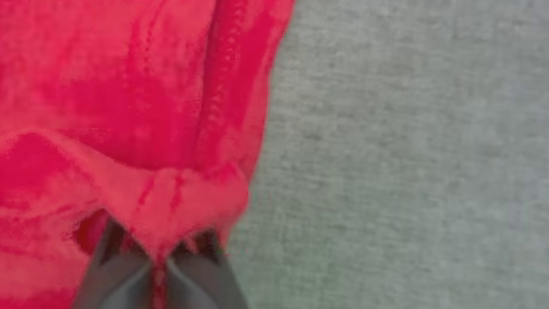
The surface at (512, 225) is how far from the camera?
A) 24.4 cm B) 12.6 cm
B)
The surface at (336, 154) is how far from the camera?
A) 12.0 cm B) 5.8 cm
A)
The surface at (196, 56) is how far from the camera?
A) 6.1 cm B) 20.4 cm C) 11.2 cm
C)
